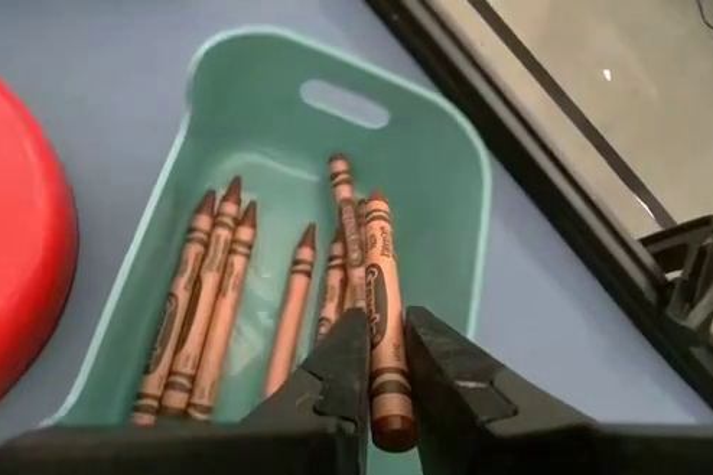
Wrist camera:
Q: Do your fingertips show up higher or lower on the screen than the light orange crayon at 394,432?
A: Higher
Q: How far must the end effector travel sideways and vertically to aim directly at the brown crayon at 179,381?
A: Left 6.5 cm, then down 3.7 cm
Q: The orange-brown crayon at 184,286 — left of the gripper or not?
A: Yes
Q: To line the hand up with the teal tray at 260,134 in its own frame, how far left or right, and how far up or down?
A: Left 4.3 cm, then up 3.7 cm
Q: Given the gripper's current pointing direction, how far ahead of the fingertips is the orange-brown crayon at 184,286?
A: 5.7 cm
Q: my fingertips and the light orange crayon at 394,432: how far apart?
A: 3.0 cm
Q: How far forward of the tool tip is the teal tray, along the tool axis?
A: 9.9 cm
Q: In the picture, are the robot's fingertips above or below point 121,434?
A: Above
